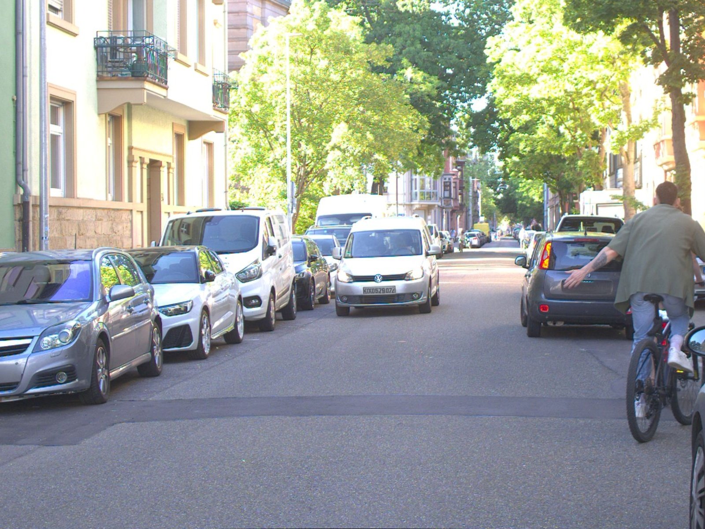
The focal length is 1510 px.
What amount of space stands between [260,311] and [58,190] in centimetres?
511

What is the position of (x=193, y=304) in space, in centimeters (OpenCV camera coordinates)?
(-194, 48, 1838)

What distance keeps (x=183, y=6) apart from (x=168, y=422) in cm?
2153

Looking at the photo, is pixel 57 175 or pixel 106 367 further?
pixel 57 175

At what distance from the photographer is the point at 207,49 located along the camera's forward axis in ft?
115

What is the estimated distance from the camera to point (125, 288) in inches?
569

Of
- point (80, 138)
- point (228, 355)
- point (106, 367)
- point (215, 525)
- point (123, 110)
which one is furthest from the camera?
point (123, 110)

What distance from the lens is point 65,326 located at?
13195 mm

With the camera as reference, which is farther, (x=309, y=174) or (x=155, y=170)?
(x=309, y=174)

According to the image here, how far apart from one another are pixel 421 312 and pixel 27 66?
8.21 m

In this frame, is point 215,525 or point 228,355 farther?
point 228,355

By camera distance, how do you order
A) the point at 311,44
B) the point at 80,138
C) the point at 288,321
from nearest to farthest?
the point at 288,321
the point at 80,138
the point at 311,44

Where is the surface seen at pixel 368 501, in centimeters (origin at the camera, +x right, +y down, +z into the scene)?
(9, 131, 844)

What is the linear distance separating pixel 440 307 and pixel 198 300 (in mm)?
10207

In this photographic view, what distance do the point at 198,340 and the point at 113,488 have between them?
933 cm

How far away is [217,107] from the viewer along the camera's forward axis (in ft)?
119

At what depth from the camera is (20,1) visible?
25.0m

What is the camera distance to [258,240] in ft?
79.3

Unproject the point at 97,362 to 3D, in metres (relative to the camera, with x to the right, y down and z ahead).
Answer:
(-2.23, 0.85, 13.18)

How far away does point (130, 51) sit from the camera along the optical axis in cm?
3054

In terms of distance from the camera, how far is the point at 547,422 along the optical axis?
11.9 m

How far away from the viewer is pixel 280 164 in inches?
2586

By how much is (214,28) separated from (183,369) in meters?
20.5
